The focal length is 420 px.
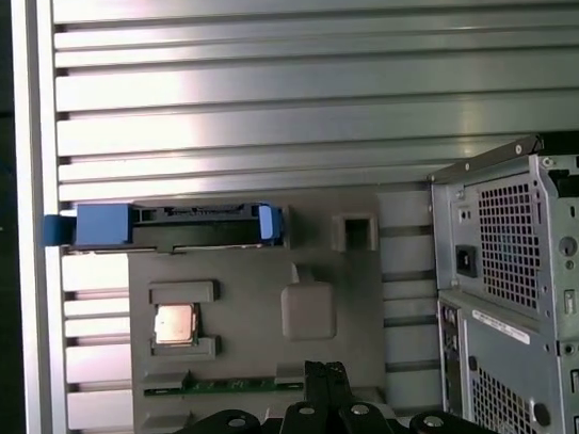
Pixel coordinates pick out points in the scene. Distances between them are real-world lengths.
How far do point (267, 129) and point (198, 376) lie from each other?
22.1 centimetres

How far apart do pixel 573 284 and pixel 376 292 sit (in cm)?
18.1

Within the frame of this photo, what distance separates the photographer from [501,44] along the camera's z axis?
375 mm

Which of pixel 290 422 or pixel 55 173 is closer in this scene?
pixel 290 422

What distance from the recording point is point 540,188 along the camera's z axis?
0.204 metres

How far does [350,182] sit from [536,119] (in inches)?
7.11

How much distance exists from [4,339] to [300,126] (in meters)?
1.202

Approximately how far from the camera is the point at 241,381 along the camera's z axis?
1.159 feet

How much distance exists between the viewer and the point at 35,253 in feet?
1.217

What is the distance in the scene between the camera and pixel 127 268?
0.370 m

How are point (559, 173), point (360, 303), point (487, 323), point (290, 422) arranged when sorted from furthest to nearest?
point (360, 303) → point (487, 323) → point (559, 173) → point (290, 422)

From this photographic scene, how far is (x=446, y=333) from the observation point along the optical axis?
1.130 feet

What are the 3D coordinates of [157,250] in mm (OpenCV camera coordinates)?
(-67, 17, 217)

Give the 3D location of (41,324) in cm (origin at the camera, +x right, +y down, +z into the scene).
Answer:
(-21.7, 9.4, 37.2)

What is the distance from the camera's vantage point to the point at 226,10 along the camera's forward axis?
376mm

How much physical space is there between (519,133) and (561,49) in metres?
0.088

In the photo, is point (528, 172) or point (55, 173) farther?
point (55, 173)

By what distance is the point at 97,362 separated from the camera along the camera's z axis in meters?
0.369

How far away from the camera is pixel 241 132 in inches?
14.72

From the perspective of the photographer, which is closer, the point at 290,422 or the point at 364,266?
the point at 290,422

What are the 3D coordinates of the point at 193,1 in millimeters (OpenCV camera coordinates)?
(-86, -193, 376)

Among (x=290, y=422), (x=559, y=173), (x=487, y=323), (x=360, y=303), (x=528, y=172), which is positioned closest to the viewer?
(x=290, y=422)

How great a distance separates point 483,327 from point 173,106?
30.5 cm
